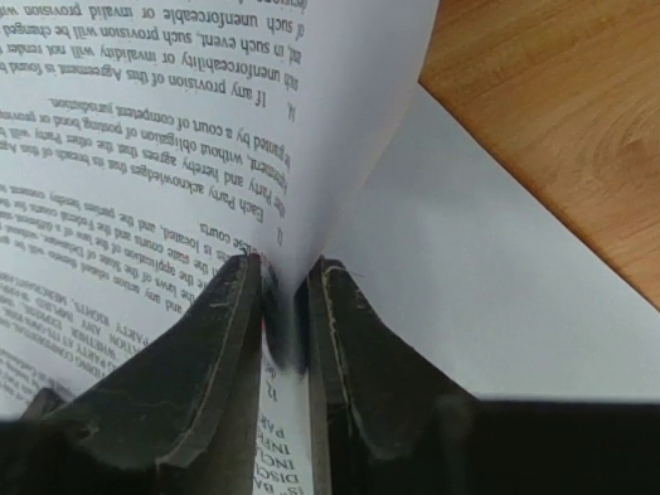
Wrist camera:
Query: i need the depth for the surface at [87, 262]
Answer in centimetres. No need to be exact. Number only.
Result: 21
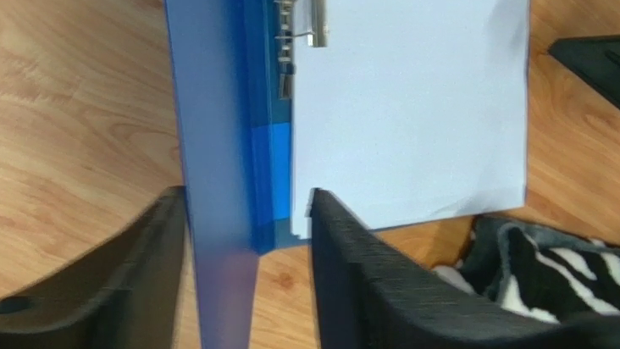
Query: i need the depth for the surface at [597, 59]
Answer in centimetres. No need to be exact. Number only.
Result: 40
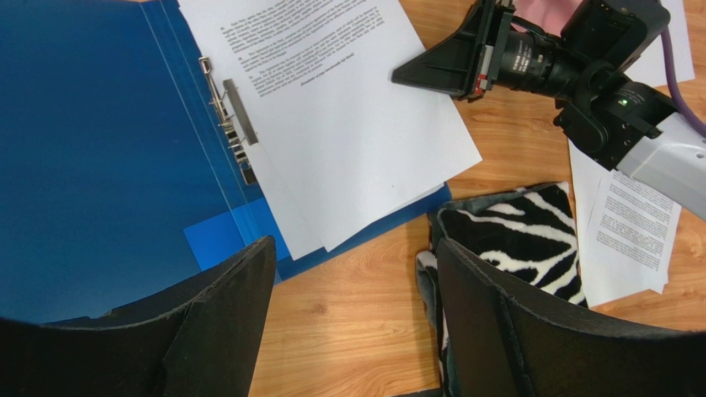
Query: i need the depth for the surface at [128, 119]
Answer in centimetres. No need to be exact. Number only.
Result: 34
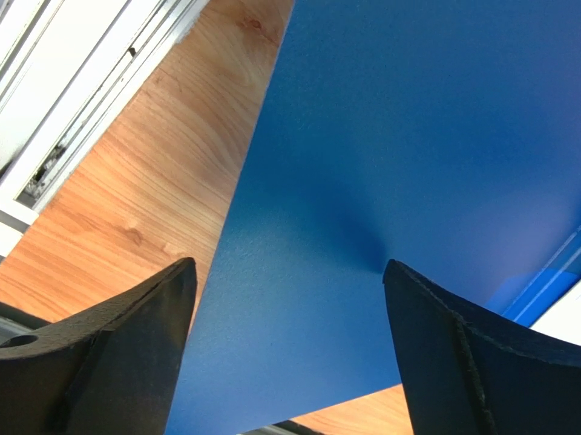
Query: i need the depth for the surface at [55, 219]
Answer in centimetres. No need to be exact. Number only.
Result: 20
